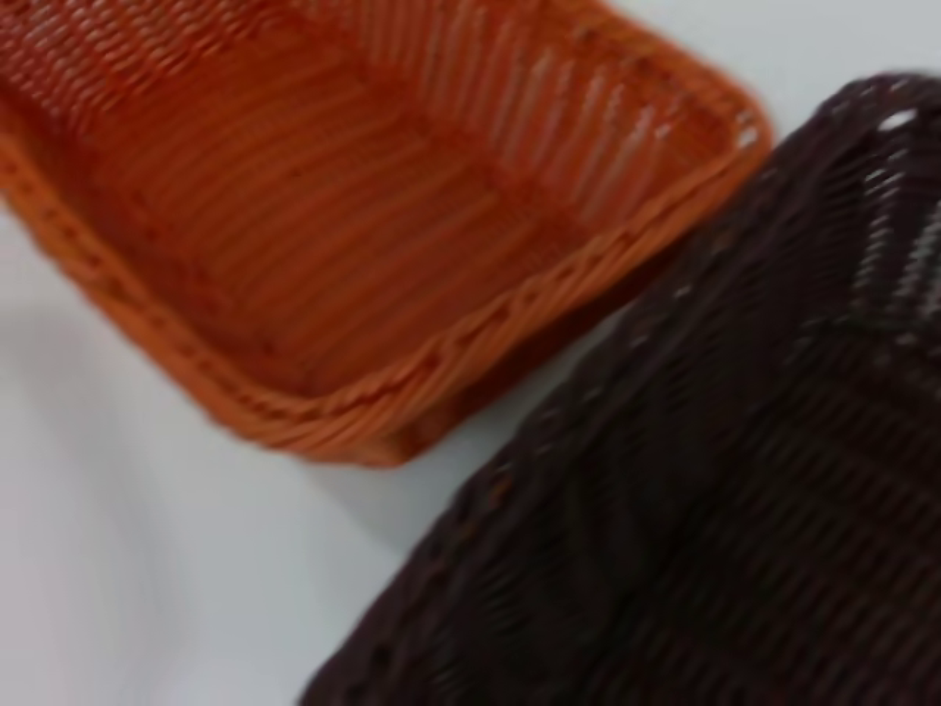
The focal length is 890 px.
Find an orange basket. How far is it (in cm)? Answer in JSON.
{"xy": [353, 190], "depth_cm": 36.5}
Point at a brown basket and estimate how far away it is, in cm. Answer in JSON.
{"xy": [705, 484], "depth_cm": 27.0}
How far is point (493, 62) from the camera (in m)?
0.352
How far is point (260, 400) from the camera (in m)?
0.220
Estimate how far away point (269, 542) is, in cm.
29.5
